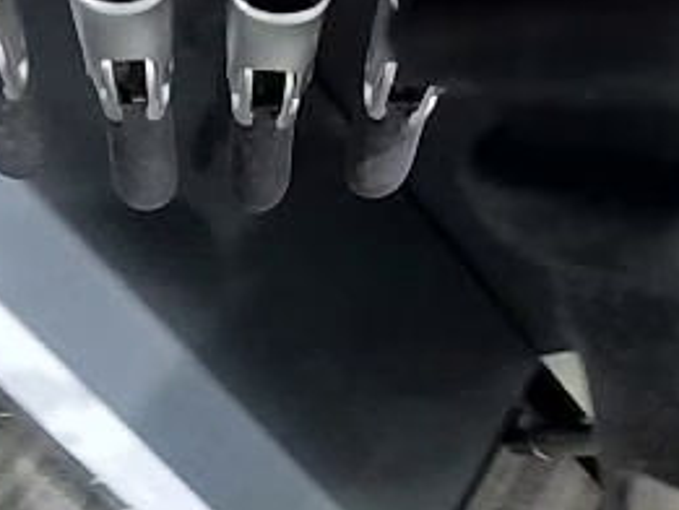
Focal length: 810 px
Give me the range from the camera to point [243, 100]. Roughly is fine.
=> 0.16 m
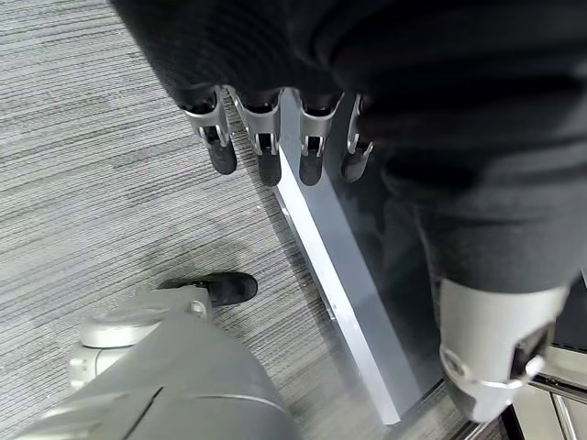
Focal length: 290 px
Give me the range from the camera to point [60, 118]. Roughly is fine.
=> 0.52 m
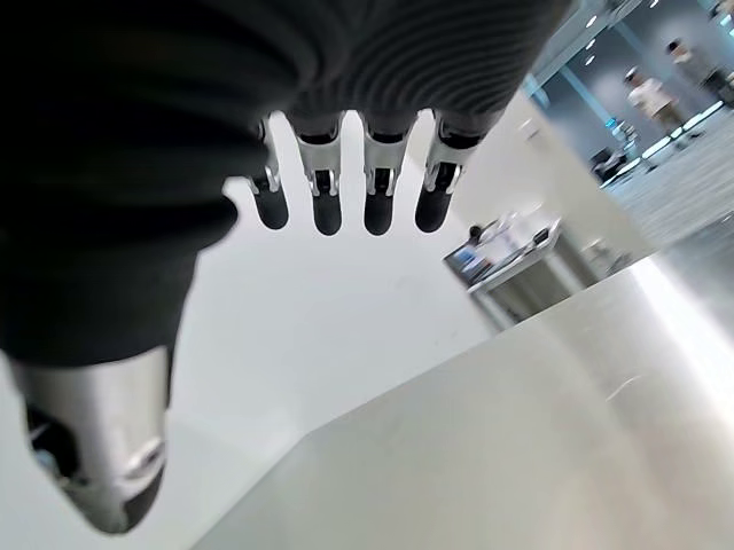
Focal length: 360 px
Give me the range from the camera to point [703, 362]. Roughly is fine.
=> 0.29 m
